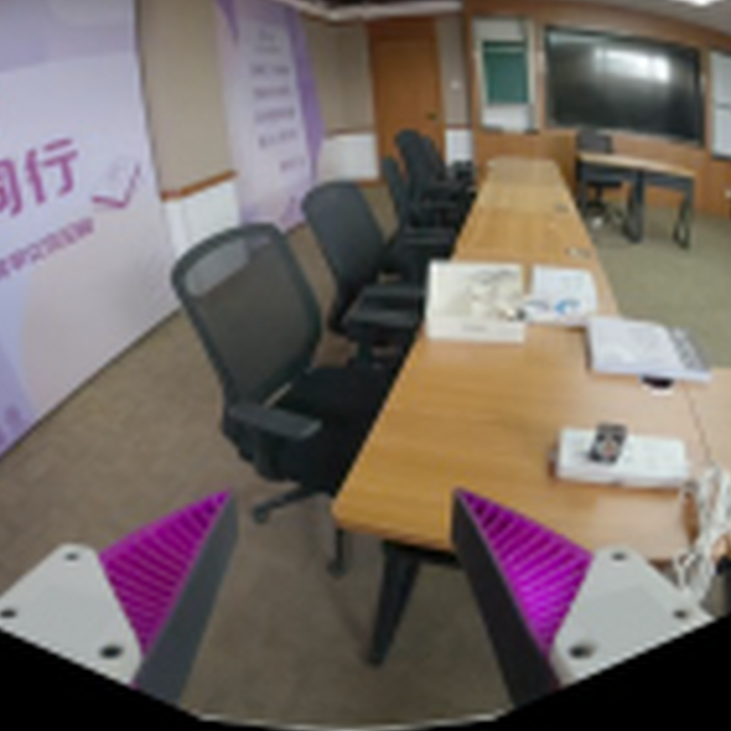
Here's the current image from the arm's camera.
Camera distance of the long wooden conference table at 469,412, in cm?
76.8 centimetres
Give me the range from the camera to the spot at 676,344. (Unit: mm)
832 millimetres
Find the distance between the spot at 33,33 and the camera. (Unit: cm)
123.2 centimetres
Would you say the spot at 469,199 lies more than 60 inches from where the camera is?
yes
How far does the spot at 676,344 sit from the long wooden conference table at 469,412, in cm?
52.8 centimetres
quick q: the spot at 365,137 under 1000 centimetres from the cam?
yes
